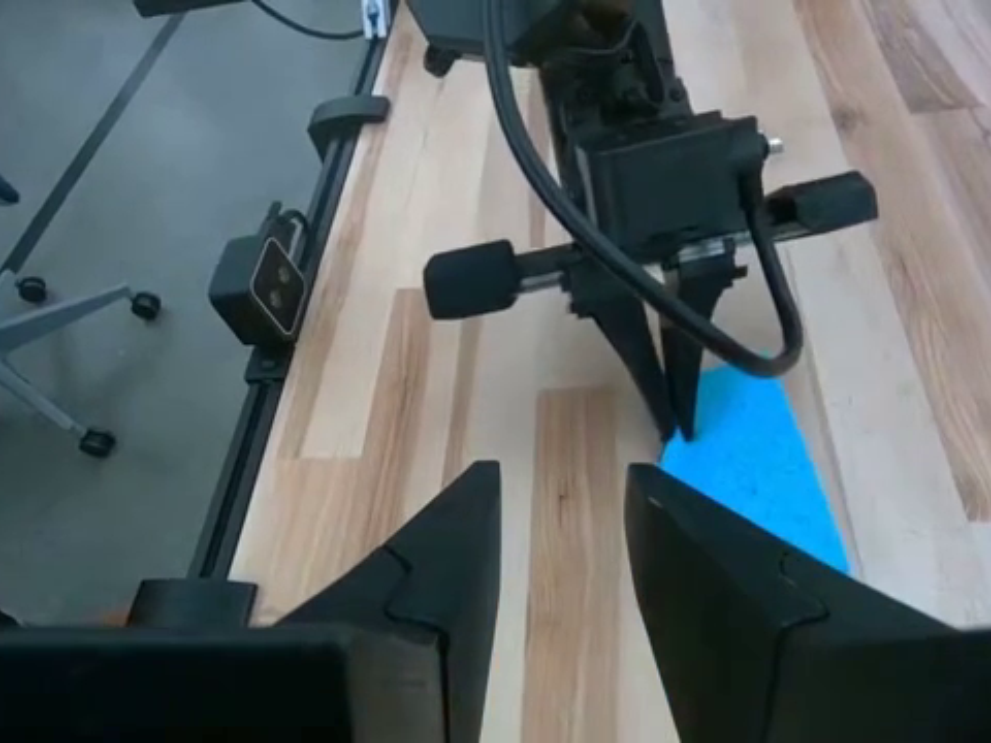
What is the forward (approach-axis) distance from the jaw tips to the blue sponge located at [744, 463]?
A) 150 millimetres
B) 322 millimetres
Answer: A
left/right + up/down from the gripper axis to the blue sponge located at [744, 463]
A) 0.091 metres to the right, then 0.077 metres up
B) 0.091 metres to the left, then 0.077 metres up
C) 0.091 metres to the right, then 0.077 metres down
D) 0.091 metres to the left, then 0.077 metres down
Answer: C
